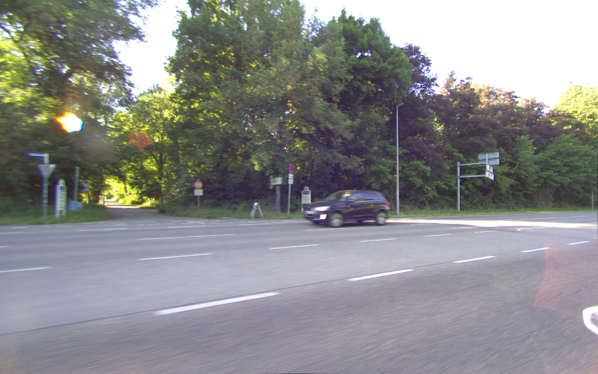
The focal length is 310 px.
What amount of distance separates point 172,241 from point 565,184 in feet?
179

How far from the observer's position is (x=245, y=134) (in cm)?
2284

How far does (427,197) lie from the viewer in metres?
30.0

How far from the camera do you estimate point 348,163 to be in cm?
2170

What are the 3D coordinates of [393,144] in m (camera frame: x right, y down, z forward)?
(7.56, -3.50, 25.24)

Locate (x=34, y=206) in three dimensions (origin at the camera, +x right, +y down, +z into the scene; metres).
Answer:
(-14.44, 0.89, 16.61)

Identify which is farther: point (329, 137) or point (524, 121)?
point (524, 121)

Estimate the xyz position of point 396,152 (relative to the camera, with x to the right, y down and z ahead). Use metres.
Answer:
(7.88, -2.93, 25.26)

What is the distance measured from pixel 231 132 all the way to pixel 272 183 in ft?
15.0

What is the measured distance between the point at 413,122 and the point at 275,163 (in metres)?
12.3

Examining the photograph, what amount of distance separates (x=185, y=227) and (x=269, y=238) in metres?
4.44

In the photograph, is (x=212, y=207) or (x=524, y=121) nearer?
(x=212, y=207)

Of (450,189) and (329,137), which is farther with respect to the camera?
(450,189)

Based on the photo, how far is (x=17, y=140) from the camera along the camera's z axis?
1684cm

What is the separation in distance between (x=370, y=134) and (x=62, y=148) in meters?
19.9

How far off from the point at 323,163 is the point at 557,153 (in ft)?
109

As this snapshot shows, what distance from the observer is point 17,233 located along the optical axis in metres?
9.48

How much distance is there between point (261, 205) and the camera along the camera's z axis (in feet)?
78.2

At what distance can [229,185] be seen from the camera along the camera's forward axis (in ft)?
85.4

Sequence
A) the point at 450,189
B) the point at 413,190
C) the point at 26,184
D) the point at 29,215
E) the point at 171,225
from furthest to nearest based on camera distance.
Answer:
1. the point at 450,189
2. the point at 413,190
3. the point at 26,184
4. the point at 29,215
5. the point at 171,225

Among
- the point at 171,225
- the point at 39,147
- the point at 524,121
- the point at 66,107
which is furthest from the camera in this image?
the point at 524,121

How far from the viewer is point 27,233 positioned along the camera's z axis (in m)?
9.63

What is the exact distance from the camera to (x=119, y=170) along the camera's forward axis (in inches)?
829
